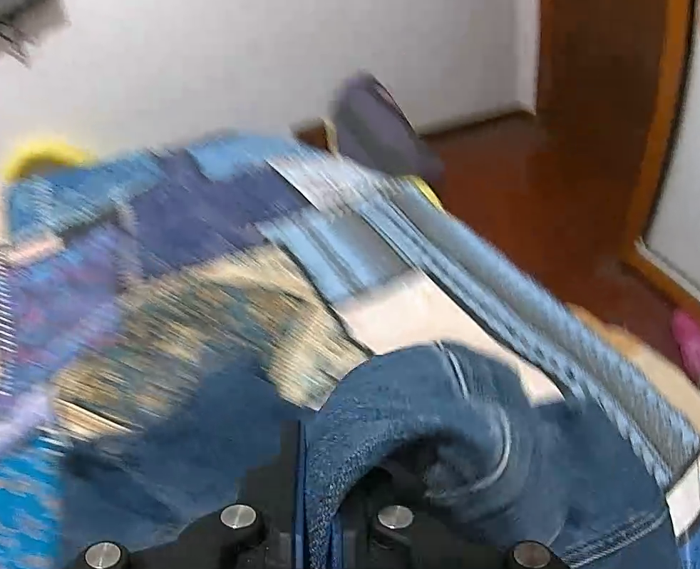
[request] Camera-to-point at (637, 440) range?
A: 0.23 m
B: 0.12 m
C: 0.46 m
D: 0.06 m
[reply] A
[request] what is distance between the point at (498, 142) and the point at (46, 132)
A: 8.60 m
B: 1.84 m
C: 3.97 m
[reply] B
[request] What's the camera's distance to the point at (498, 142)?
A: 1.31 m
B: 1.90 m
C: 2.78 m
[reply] B
